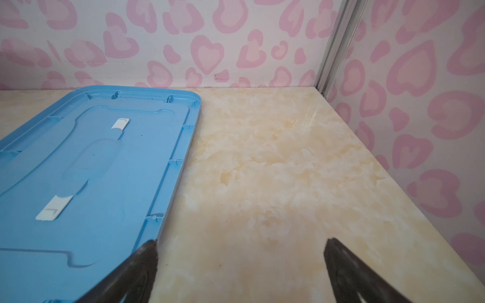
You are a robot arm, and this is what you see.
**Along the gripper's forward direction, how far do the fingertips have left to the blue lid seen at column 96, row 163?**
The blue lid seen at column 96, row 163: 13.5 centimetres.

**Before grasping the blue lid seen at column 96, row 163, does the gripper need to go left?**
yes

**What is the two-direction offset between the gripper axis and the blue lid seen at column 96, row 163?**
It's 18.8 centimetres to the left and 2.6 centimetres down in the gripper's frame.

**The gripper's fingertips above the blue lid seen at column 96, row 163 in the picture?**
No.

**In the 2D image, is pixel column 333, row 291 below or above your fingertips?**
In the 2D image, pixel column 333, row 291 is below the fingertips.

